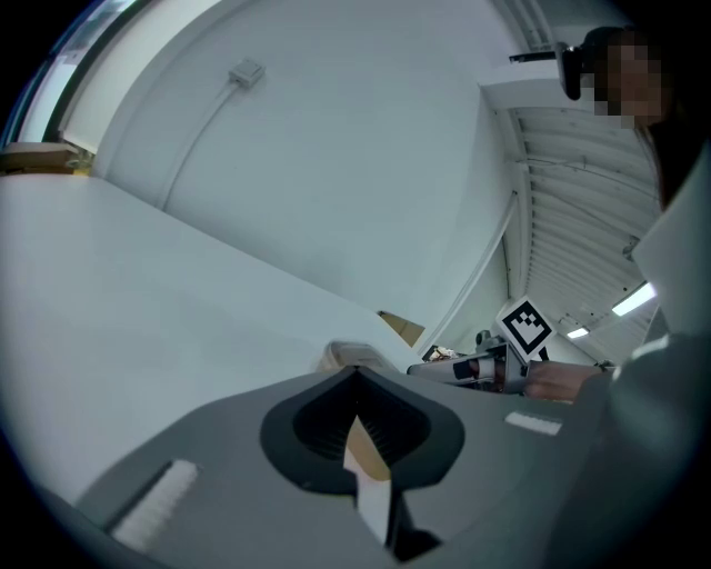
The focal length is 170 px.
> how much deeper in the frame is pixel (370, 285) than pixel (331, 337)
A. 13 centimeters B. 49 centimeters C. 25 centimeters
B
> For this image, determine the depth of pixel (493, 283).
A. 222 centimeters B. 361 centimeters
A
> Give the 3D distance separating pixel (353, 273) and pixel (499, 216).
A. 161 centimeters B. 86 centimeters C. 301 centimeters
A
> the depth at pixel (353, 273)?
A. 111 centimeters B. 77 centimeters
B
> What distance separates pixel (340, 203) from the camera?
A. 117 centimeters B. 61 centimeters
B
